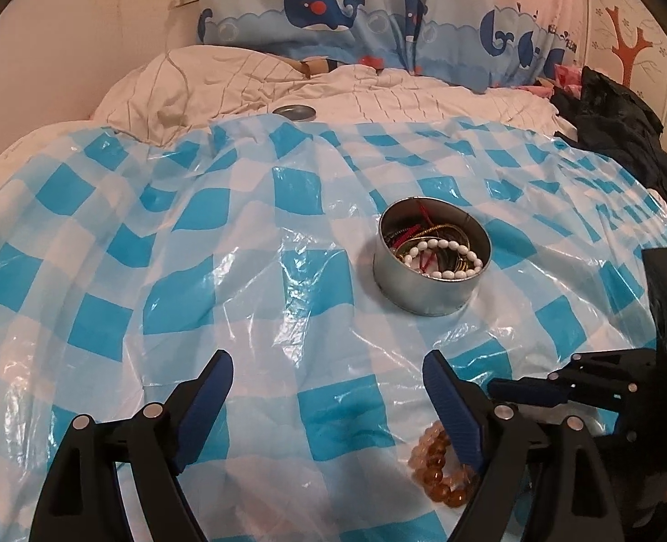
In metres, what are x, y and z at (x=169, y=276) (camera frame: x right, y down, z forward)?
(-0.125, 0.003, 0.188)

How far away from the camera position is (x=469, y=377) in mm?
178

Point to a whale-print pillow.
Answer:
[373, 24]

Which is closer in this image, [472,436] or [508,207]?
[472,436]

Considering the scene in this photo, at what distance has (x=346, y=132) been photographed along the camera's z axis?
0.472 m

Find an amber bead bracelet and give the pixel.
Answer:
(437,465)

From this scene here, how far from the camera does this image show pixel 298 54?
0.763 m

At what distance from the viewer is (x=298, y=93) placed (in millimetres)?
646

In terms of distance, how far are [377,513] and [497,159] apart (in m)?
0.538

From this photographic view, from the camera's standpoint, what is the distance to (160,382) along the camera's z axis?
0.156 metres

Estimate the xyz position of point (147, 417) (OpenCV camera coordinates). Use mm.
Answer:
(-56, 44, 63)

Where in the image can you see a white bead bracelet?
(442, 252)

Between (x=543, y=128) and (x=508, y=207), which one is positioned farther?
(x=543, y=128)

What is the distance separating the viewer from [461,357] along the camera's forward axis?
0.189 meters

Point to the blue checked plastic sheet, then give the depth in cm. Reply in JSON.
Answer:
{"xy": [236, 255], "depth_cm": 19.8}

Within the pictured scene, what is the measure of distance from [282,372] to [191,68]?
0.822 metres

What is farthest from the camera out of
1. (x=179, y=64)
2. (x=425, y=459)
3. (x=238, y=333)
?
(x=179, y=64)

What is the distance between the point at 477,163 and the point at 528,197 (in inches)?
3.81

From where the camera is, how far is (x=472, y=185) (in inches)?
13.15

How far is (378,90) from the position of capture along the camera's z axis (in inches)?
27.24

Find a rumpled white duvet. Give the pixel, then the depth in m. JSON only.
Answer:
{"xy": [282, 88], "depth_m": 0.656}

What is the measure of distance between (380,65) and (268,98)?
44.9 centimetres
